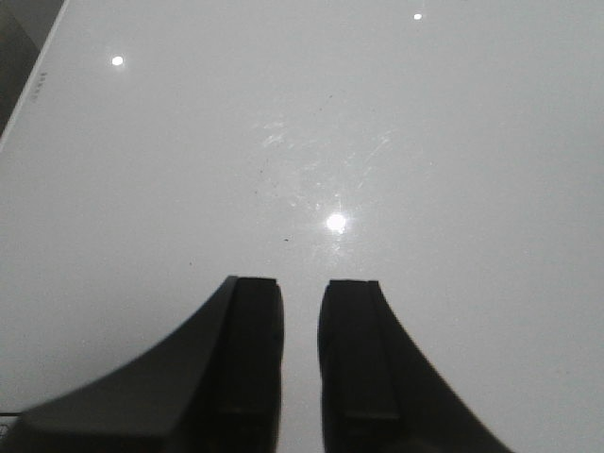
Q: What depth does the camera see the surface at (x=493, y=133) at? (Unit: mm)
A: 366 mm.
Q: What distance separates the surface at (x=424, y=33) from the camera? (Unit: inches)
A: 17.5 in.
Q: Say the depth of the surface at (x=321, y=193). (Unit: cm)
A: 36.0 cm.
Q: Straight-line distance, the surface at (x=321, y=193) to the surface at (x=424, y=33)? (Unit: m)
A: 0.203 m.
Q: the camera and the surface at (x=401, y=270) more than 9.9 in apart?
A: Yes.
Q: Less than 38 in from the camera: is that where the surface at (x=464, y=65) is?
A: Yes.
